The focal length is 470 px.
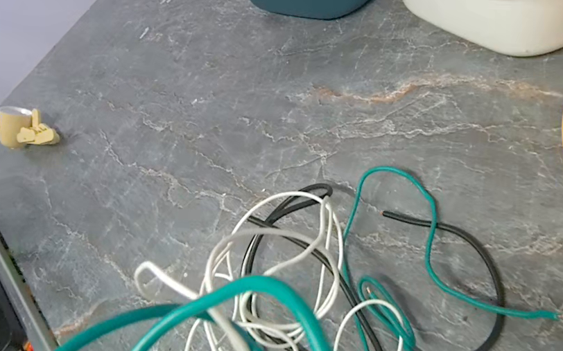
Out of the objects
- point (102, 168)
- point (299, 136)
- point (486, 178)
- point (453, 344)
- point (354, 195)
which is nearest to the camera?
point (453, 344)

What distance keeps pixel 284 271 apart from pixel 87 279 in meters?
0.175

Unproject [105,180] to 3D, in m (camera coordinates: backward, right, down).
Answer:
(-0.430, -0.149, 0.003)

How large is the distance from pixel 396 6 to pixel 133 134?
257 millimetres

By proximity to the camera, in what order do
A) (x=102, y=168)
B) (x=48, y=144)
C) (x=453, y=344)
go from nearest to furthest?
(x=453, y=344) → (x=102, y=168) → (x=48, y=144)

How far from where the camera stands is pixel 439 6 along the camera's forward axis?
0.904 feet

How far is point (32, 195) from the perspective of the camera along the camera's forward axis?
48.1cm

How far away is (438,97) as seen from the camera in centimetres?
28.6

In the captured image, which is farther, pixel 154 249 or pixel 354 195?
pixel 154 249

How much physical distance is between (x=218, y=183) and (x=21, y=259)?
0.203 meters

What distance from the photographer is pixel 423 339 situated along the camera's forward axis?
0.222 meters

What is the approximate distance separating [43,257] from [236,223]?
0.643ft

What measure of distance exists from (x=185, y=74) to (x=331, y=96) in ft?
0.567

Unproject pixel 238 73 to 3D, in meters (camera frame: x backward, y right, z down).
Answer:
(-0.410, -0.034, -0.084)

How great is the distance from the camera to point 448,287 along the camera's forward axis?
0.746 feet

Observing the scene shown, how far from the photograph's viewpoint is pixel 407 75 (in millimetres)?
309

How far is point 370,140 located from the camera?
0.298 metres

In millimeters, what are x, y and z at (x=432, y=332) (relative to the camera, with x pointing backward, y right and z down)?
(-222, 75, 72)

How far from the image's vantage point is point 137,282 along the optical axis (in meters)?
0.347

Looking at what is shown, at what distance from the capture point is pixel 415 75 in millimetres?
306

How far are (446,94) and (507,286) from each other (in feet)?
0.399

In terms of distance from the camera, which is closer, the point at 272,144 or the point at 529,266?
the point at 529,266
